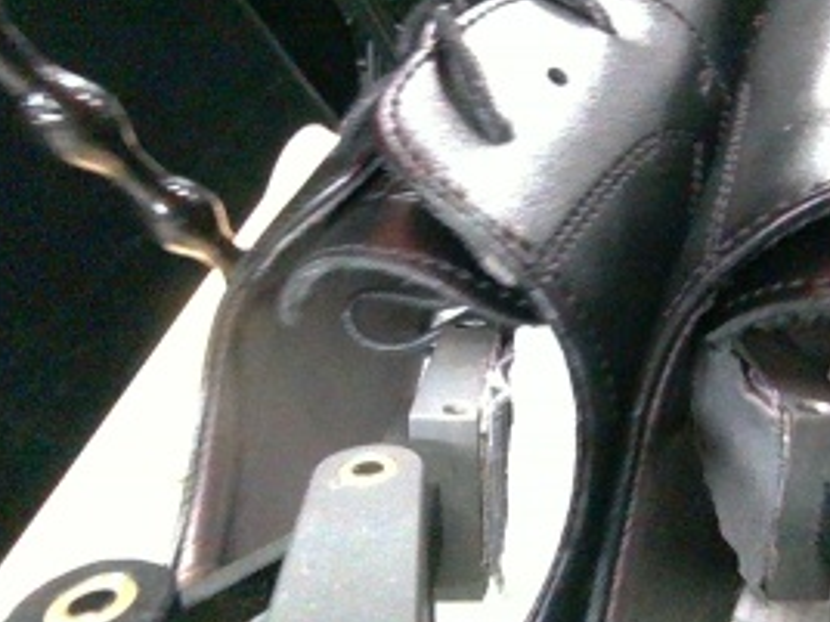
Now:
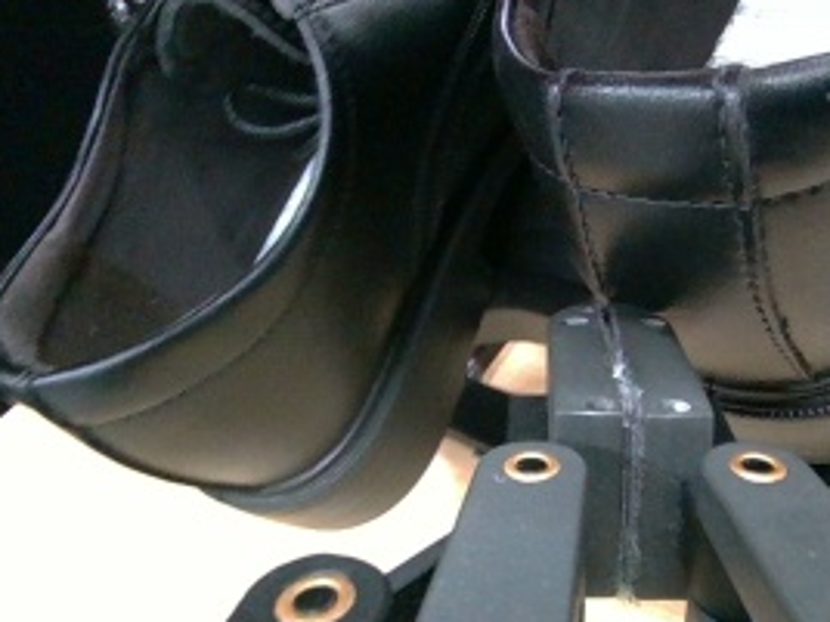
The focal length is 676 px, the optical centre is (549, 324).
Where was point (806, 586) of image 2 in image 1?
on the gripper
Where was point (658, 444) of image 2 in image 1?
moved
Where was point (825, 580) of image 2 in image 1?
on the gripper
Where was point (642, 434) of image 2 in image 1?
moved
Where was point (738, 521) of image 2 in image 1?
on the gripper
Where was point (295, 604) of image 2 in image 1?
on the gripper
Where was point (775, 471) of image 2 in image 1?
on the gripper
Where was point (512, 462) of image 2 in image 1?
on the gripper
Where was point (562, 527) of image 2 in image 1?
on the gripper
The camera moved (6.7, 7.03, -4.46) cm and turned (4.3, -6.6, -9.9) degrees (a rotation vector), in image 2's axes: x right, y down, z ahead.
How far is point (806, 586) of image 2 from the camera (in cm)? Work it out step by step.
Match in image 1: it moves with the camera, so can't triangulate
Estimated depth: about 5.6 cm
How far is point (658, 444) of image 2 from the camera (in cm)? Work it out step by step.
Match in image 1: it moved, so can't triangulate
Estimated depth: about 8.1 cm
